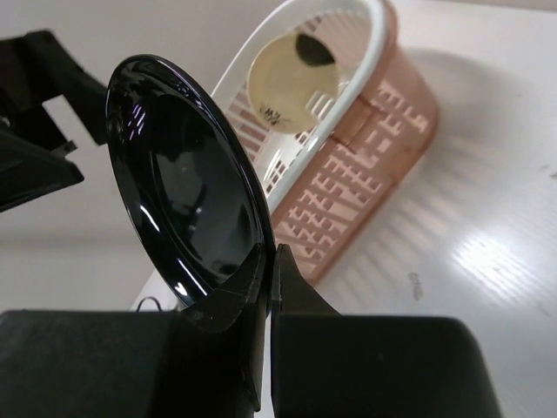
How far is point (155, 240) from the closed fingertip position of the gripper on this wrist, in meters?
0.115

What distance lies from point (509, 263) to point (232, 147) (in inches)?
11.74

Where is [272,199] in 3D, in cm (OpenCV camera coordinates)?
(-1.3, -0.6, 33.6)

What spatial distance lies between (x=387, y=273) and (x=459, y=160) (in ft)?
0.498

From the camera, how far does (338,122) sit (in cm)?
30.9

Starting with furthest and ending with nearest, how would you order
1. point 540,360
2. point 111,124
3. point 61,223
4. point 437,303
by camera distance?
point 61,223 > point 437,303 > point 540,360 > point 111,124

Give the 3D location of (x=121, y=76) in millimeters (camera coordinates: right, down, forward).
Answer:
(-87, -69, 178)

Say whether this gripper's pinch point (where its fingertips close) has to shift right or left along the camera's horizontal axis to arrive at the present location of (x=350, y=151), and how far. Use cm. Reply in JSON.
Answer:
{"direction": "right", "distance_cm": 6.6}

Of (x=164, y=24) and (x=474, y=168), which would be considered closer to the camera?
(x=474, y=168)

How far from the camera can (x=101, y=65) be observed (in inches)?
25.00

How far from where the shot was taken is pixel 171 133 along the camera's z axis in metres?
0.186

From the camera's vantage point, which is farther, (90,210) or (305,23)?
(90,210)

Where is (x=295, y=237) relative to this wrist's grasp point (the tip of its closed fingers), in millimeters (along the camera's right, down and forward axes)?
(16, 16, 239)

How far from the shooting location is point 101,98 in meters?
0.282

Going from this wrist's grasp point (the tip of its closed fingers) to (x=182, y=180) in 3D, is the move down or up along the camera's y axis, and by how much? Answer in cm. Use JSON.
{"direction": "up", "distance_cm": 3.4}

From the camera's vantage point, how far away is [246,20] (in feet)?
2.252

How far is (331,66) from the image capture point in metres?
0.532

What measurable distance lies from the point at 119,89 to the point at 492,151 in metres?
0.352

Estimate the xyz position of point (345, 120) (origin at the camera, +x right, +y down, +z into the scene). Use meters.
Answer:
(0.054, -0.078, 0.309)

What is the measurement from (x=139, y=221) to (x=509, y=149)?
1.155ft

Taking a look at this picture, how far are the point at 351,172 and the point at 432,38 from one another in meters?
0.256

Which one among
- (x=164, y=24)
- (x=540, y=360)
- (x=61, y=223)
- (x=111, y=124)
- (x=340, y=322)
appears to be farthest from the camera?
(x=61, y=223)

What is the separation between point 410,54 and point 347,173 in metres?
0.249

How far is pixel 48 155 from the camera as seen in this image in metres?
0.210

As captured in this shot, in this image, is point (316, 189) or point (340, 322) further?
point (316, 189)

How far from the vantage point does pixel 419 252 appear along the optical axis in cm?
38.0

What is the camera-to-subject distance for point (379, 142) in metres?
0.360
